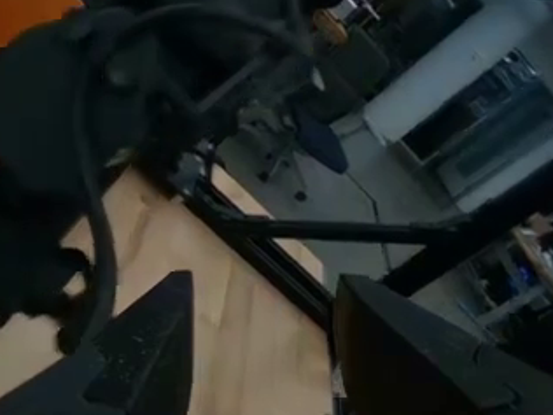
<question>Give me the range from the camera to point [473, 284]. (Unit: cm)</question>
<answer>585.5 cm</answer>
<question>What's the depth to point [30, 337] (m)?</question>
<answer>0.427 m</answer>
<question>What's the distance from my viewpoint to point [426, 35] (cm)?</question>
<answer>532.2 cm</answer>
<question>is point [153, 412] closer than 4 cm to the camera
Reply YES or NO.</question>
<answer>NO</answer>
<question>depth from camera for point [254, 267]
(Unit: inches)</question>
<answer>31.6 in</answer>
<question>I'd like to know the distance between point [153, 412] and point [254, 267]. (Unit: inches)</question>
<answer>29.1 in</answer>
